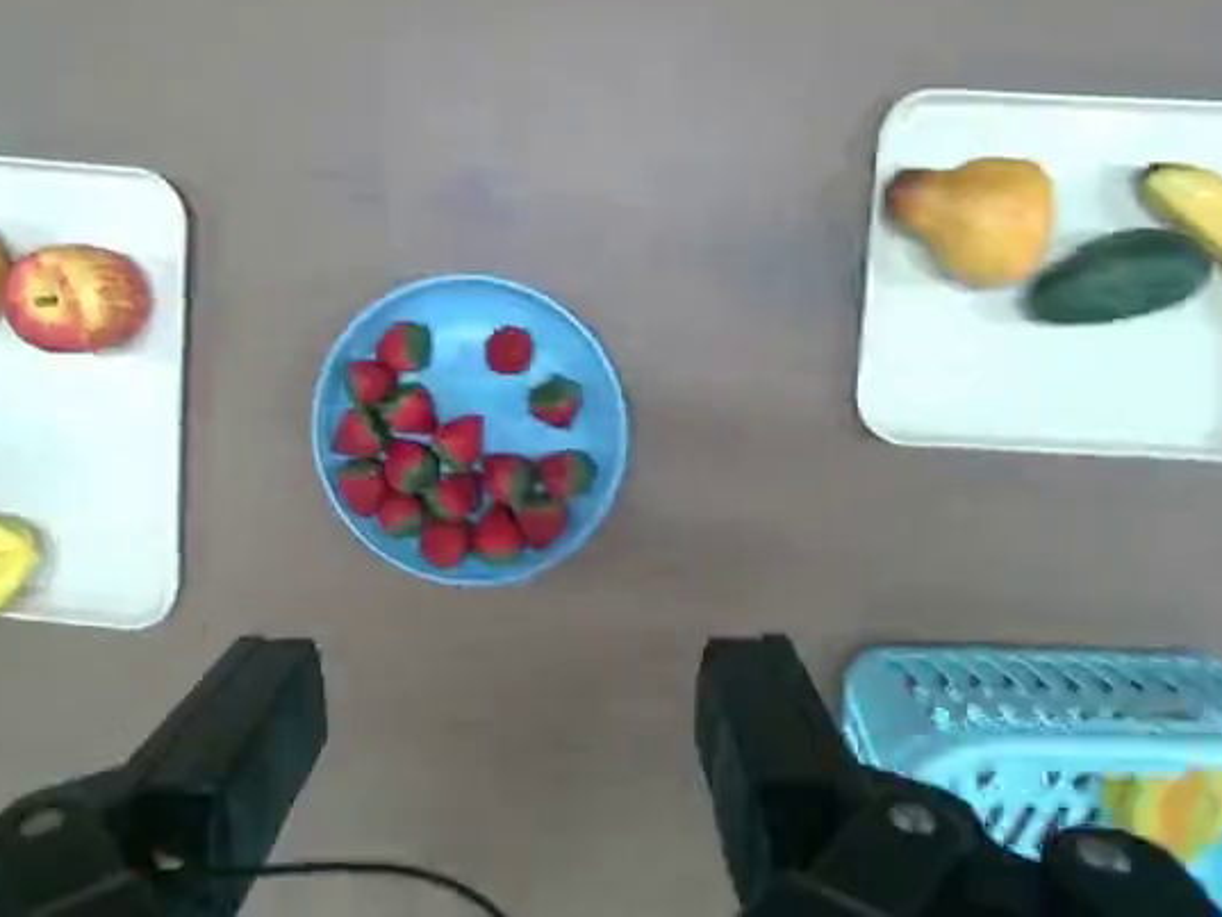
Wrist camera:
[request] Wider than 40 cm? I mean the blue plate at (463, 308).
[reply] no
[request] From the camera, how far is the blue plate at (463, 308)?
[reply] Depth: 559 mm.
